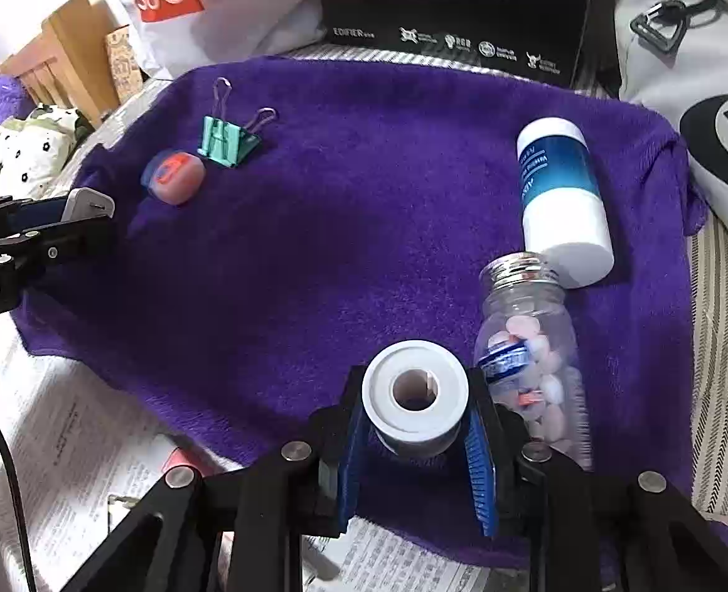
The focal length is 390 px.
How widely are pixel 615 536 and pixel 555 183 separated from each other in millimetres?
126

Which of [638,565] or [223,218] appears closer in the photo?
[638,565]

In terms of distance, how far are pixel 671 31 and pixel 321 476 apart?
25.7cm

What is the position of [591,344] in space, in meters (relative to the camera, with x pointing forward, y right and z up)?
(0.134, 0.090, -0.020)

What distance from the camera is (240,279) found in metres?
0.18

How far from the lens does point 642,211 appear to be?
139 millimetres

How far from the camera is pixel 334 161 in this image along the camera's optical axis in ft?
0.68

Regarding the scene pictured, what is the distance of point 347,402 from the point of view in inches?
3.94

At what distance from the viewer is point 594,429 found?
11.9cm

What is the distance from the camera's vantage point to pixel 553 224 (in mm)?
128

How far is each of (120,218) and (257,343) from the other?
0.482ft

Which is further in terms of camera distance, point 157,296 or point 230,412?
point 157,296

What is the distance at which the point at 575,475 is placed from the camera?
0.207 ft

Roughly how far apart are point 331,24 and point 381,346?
0.28m

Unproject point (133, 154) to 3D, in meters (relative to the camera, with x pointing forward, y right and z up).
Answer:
(0.219, -0.162, 0.093)

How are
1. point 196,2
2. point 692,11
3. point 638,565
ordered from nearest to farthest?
point 638,565 < point 692,11 < point 196,2

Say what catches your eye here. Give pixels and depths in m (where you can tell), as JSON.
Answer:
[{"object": "white round plastic cap", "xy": [415, 397], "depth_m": 0.108}, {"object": "clear uncapped pill bottle", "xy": [528, 356]}]

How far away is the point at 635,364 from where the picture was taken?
0.12 metres
